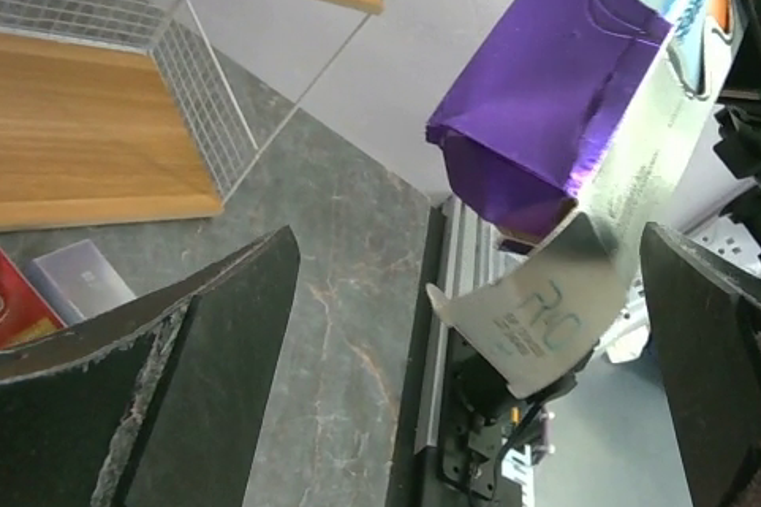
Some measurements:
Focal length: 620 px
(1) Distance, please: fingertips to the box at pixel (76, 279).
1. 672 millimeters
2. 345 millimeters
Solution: 2
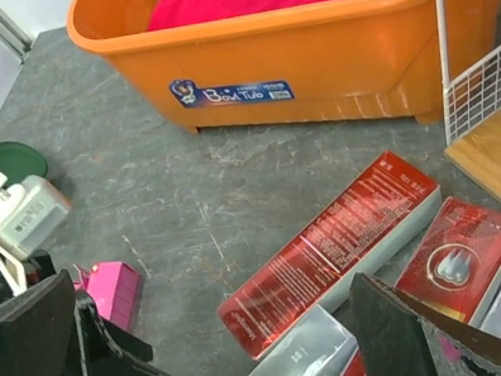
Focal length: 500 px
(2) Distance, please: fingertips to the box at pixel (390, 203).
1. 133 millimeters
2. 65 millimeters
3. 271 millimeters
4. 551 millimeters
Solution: 3
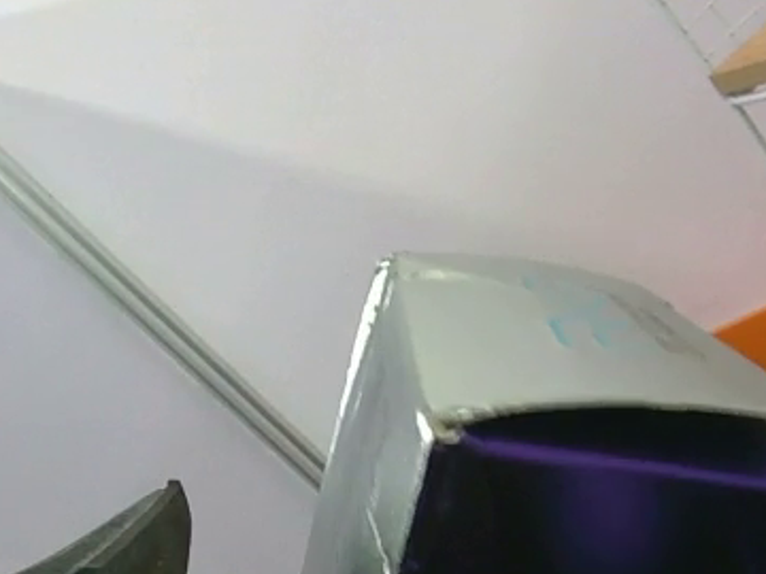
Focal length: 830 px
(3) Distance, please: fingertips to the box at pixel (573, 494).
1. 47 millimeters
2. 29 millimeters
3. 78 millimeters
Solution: 3
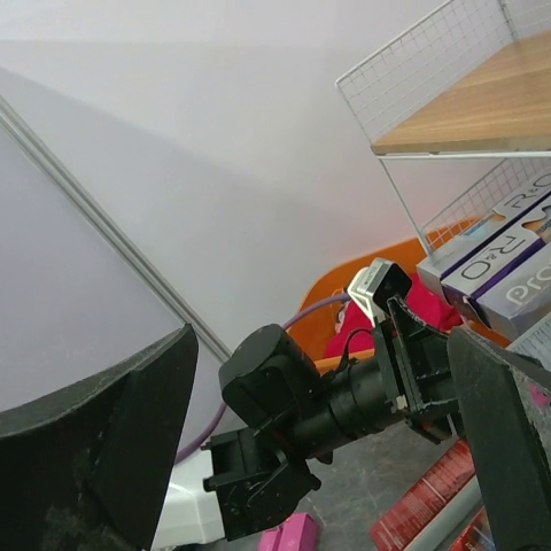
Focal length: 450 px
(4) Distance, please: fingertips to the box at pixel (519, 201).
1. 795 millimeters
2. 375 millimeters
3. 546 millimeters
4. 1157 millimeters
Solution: 2
